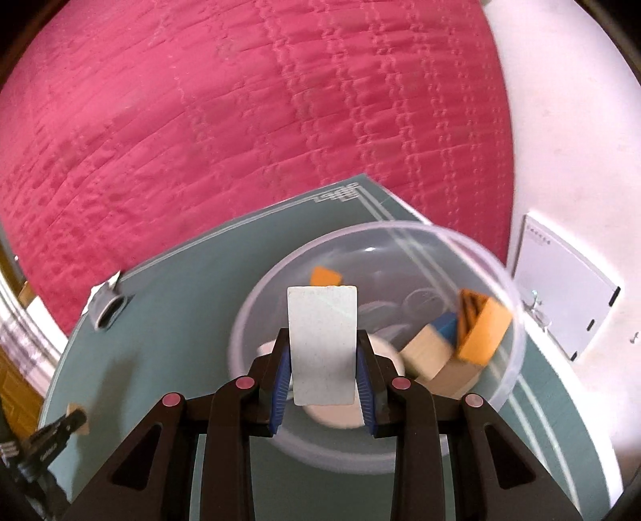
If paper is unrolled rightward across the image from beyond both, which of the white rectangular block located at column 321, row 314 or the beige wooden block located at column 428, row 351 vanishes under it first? The white rectangular block
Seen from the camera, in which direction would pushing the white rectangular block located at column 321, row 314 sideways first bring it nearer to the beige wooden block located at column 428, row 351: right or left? Right
